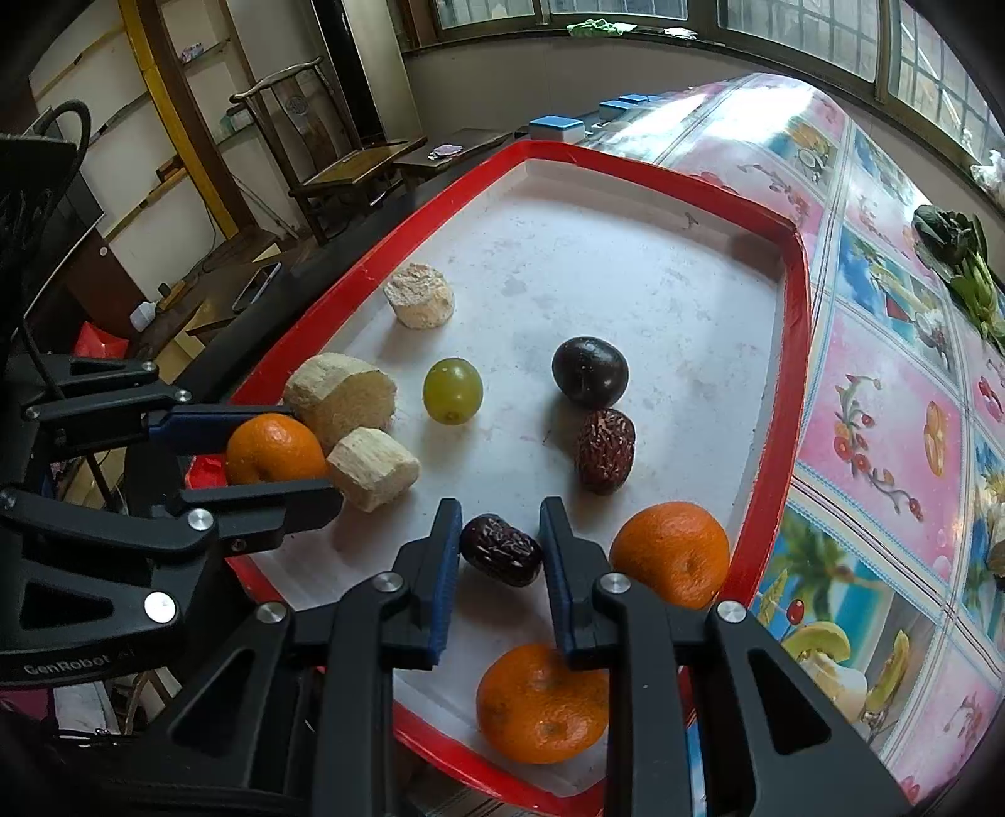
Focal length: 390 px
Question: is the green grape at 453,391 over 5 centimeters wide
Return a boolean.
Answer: false

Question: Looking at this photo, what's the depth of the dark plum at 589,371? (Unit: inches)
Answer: 5.3

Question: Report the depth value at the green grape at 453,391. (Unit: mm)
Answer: 140

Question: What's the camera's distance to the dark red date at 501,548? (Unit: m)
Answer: 0.109

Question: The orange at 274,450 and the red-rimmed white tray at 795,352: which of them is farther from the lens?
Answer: red-rimmed white tray

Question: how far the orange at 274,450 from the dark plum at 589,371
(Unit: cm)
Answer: 10.9

